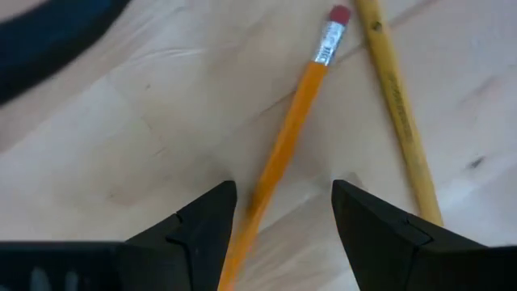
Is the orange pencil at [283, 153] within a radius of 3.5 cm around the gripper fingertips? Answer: yes
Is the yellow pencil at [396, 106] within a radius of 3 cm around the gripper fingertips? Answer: no
